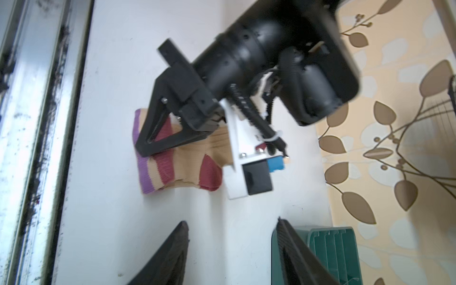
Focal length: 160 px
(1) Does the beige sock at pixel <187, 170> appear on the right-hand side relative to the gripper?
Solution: no
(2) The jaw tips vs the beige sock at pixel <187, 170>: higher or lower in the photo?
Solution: lower
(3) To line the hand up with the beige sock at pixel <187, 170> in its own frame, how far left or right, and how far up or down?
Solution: 6.3 centimeters left / 5.4 centimeters down
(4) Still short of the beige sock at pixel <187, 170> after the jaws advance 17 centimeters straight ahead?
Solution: no
